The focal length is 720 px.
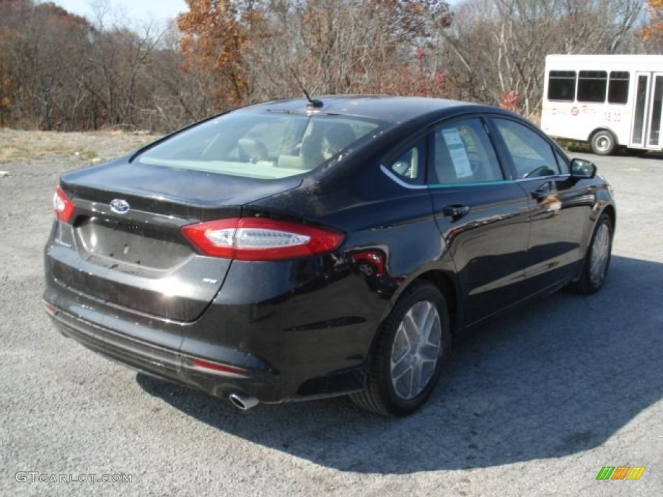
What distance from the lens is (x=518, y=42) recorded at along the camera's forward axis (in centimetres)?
2817

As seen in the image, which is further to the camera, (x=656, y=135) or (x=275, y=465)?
(x=656, y=135)

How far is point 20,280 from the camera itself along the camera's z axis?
6.08m

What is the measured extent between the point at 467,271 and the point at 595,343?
154 centimetres

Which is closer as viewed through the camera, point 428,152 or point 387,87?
point 428,152

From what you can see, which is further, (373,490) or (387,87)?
(387,87)

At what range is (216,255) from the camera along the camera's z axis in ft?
10.4

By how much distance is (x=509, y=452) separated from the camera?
11.7 ft

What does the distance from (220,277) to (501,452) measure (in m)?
1.64

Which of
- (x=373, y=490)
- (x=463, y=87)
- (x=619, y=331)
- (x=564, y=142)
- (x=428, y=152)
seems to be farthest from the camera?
(x=463, y=87)

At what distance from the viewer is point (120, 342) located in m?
3.42

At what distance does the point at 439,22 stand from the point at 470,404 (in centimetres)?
2411

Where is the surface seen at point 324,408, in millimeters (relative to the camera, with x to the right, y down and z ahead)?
(-38, 883, 4000)

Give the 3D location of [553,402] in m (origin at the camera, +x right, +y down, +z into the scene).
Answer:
(1.28, 0.89, 4.14)

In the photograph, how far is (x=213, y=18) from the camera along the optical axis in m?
32.1

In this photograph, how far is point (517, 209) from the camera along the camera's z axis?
472 centimetres

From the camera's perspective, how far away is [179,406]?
3.93 meters

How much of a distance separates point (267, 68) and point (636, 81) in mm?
9836

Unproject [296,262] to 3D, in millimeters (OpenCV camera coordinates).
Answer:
(-154, 61, 3160)

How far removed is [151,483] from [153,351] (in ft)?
1.88

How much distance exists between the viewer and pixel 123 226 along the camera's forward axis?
3486 millimetres

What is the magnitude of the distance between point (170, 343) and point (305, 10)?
18891 mm

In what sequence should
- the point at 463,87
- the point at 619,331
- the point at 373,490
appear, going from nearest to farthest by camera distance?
the point at 373,490 → the point at 619,331 → the point at 463,87
